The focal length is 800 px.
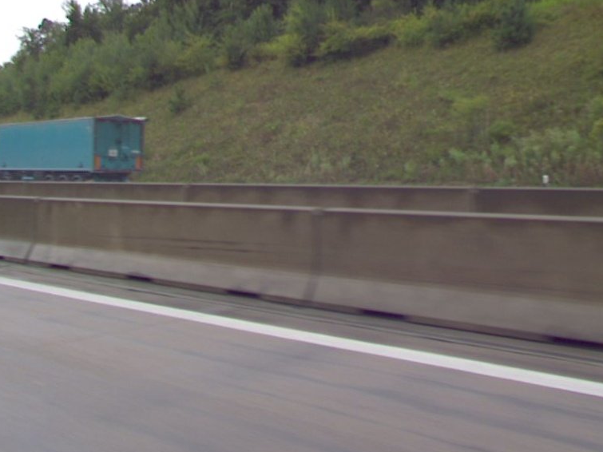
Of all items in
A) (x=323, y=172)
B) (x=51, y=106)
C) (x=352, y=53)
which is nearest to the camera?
(x=323, y=172)

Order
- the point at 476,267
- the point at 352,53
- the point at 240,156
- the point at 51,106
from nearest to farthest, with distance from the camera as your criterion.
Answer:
the point at 476,267
the point at 240,156
the point at 352,53
the point at 51,106

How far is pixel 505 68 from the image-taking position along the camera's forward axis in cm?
3957

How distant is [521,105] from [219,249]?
2907 cm

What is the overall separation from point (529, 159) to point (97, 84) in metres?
49.4

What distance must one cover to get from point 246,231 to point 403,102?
33.8 meters

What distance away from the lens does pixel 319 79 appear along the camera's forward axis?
50.2m

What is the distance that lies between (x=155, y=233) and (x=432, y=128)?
28914 millimetres

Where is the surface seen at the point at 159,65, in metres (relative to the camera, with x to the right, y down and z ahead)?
(-11.85, -13.08, 65.87)

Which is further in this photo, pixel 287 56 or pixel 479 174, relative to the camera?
pixel 287 56

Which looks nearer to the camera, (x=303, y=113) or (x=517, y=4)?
(x=517, y=4)

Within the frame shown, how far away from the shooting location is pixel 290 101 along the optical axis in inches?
1955

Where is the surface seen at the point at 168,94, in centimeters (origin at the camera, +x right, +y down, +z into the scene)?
(-1069, -1027, 6363)

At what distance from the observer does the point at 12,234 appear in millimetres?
13131

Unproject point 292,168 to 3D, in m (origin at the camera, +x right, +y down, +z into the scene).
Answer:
(-0.46, -2.95, 41.62)

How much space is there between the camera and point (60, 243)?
12096mm

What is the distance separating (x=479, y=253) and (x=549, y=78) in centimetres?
3201

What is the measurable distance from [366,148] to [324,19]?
643 inches

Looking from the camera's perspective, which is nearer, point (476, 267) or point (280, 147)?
point (476, 267)

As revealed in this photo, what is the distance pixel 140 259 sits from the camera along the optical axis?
1072 cm

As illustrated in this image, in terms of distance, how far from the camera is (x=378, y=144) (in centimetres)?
3869

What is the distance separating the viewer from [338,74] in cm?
4968

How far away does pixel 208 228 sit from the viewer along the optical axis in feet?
32.0
